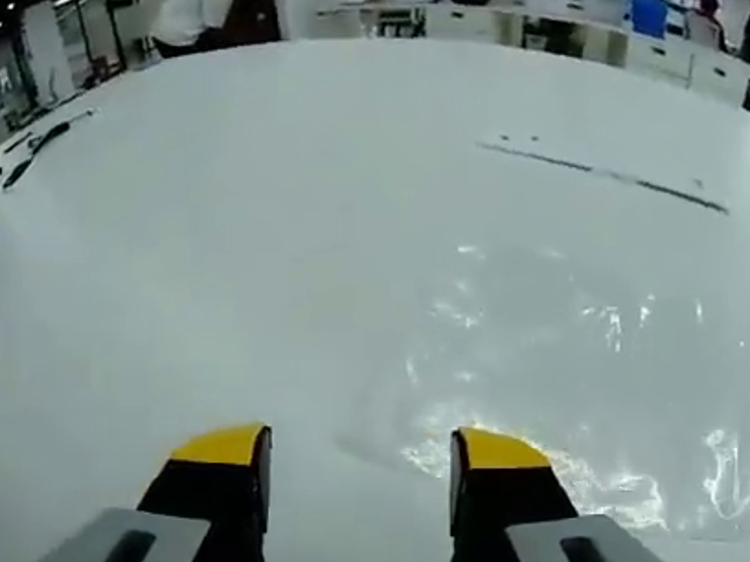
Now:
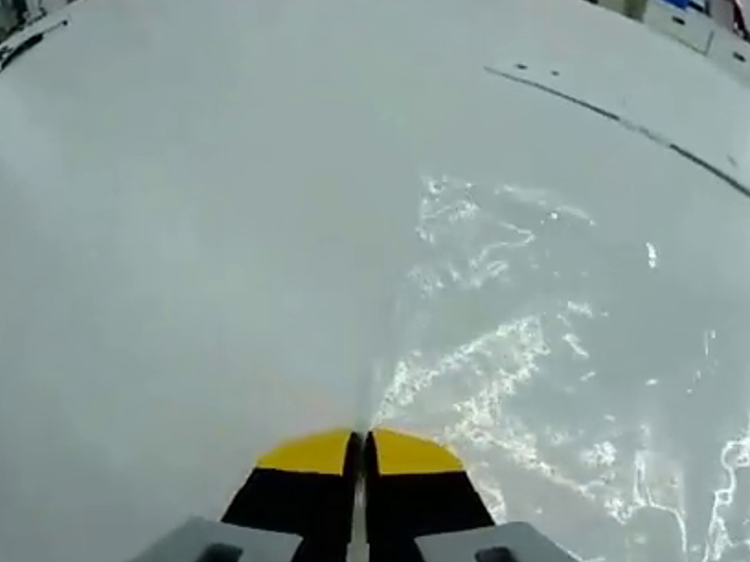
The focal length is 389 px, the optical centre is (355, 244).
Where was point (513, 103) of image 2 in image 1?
[500, 173]
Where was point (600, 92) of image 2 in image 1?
[578, 148]
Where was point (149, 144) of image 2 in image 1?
[192, 233]
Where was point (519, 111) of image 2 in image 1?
[505, 179]
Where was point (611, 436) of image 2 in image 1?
[596, 432]
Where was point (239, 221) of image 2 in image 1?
[280, 294]
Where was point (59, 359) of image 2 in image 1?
[133, 408]
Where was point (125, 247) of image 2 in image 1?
[184, 318]
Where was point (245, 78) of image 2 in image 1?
[268, 171]
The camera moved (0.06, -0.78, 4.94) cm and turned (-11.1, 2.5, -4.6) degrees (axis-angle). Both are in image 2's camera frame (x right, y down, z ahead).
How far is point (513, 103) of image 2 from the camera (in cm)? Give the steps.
Match in image 1: (500, 173)
Lens distortion: too large to triangulate
Estimated depth ~ 28.6 cm
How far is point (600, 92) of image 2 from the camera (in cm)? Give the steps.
Match in image 1: (578, 148)
Lens distortion: too large to triangulate
Estimated depth ~ 31.7 cm
